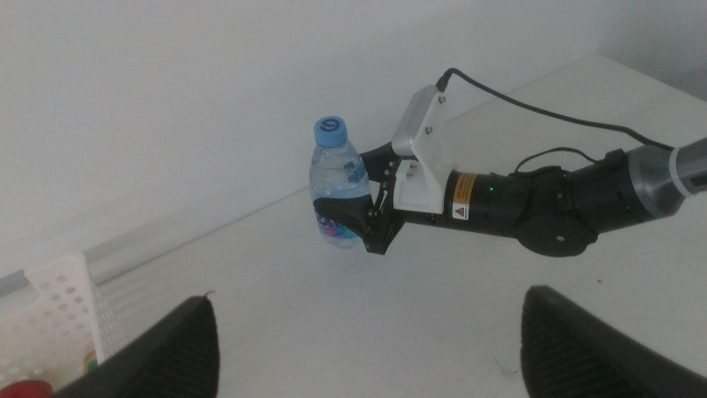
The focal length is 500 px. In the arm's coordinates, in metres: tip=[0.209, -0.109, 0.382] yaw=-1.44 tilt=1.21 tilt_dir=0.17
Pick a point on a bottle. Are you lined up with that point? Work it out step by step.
Bottle: at (337, 169)
Where the gripper would land, going straight down: below the image
Gap right in the image ≈ -0.042 m
Gap up in the image ≈ 0.313 m
Image right, in the arm's axes = (cos(yaw), sin(yaw)) = (cos(-1.44), sin(-1.44)) = (0.130, -0.991)
Image up, in the arm's axes = (-sin(yaw), cos(yaw)) = (0.991, 0.130)
Move = gap right * image right + gap up * image up = -0.042 * (0.130, -0.991) + 0.313 * (0.991, 0.130) = (0.305, 0.082) m
Target = tip + move = (0.209, -0.109) + (0.305, 0.082) = (0.514, -0.027) m
Length of the move = sqrt(0.305^2 + 0.082^2) = 0.316 m
Lined up (within 0.02 m)? 0.316 >= 0.02, so no
